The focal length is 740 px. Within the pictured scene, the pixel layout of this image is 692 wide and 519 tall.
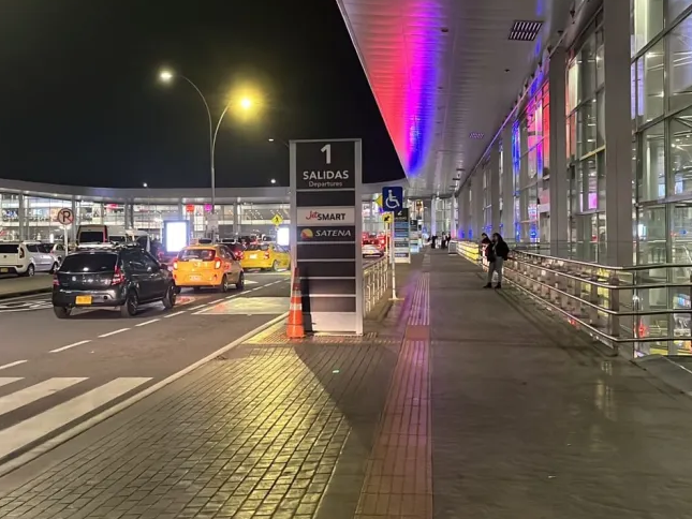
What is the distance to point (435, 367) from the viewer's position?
995cm

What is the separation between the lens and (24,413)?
785 cm

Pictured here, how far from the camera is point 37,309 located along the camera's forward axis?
1958 centimetres

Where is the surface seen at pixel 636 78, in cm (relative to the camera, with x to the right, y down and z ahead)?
(684, -429, 1805)

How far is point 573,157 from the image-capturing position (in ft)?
77.5

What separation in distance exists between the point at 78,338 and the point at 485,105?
24069 mm

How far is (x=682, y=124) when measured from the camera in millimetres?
15461

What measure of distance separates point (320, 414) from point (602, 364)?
4420mm

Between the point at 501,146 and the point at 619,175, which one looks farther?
the point at 501,146

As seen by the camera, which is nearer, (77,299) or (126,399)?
(126,399)

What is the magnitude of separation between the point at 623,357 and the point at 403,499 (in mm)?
6510

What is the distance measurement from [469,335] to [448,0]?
8581 mm

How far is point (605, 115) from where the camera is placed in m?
17.8

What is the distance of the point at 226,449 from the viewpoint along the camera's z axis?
6.24 m

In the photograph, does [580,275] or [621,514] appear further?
[580,275]

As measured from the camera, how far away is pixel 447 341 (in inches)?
482

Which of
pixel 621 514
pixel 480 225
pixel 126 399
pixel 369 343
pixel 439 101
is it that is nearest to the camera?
pixel 621 514

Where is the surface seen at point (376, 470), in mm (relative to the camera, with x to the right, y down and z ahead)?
(215, 1560, 5610)

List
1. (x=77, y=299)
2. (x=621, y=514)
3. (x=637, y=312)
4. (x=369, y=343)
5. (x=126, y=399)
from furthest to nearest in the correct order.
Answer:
(x=77, y=299)
(x=369, y=343)
(x=637, y=312)
(x=126, y=399)
(x=621, y=514)

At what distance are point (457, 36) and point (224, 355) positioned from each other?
13549 mm

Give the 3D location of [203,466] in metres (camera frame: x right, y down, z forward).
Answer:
(-1.11, 1.61, 5.77)

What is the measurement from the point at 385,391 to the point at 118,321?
33.0 feet

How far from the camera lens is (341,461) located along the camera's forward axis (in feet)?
19.3
